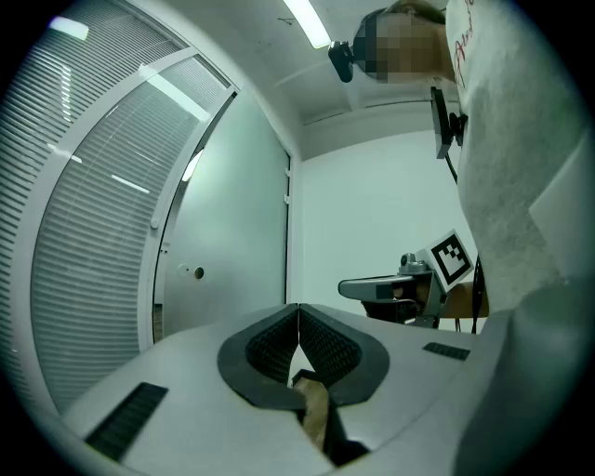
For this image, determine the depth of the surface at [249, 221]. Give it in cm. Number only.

78.5

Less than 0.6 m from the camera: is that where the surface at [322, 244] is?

nope

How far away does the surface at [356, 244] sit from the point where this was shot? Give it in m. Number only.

1.169

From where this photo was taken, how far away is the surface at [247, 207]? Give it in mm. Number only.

785

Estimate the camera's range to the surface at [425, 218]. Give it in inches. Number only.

37.0

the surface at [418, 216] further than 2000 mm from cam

nope

